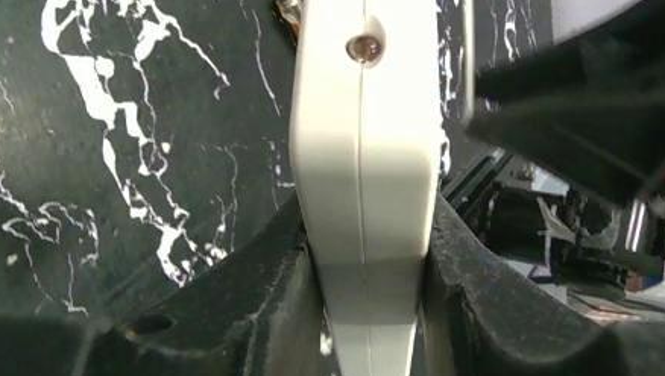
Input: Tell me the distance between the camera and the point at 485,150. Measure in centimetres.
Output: That's 55.9 centimeters.
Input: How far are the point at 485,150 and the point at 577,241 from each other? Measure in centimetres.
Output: I'd say 11.7 centimeters.
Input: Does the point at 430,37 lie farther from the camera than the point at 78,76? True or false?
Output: False.
